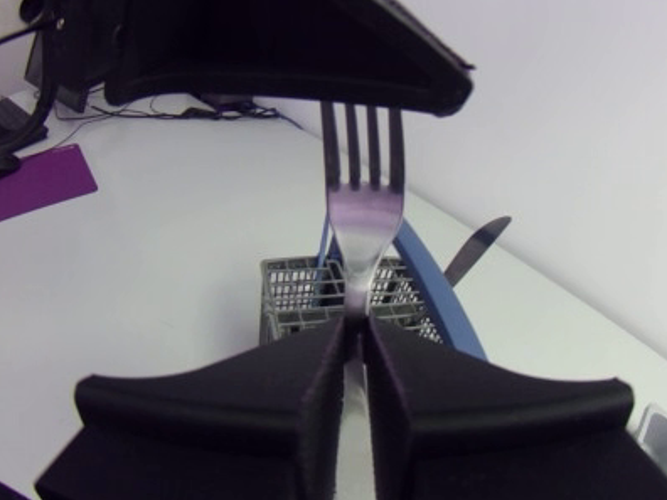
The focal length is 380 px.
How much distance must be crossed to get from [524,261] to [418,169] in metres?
0.291

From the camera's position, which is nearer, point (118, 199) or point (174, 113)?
point (118, 199)

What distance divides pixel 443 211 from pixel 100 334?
0.656m

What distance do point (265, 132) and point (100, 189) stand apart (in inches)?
18.16

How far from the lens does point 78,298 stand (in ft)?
1.309

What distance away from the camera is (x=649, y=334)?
0.511 metres

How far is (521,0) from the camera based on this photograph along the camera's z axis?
1.629 ft

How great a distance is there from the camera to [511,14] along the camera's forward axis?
521mm

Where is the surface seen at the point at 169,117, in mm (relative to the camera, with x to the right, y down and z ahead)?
(-441, -344, 907)

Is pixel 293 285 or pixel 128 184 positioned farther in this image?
pixel 128 184

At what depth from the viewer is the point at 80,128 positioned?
2.555 ft

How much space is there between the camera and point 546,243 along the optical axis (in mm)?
624

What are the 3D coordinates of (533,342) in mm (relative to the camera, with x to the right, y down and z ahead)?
(283, 138, 486)

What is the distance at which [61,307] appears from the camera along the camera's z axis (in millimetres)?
381

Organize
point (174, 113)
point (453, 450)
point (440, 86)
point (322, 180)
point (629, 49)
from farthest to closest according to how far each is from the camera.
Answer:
point (174, 113), point (322, 180), point (629, 49), point (440, 86), point (453, 450)

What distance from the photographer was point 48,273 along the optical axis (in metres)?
0.413

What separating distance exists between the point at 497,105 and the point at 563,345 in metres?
0.428

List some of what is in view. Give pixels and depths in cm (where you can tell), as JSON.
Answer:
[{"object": "grey mesh cutlery basket", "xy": [300, 285]}, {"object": "silver fork", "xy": [366, 221], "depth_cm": 10.3}]
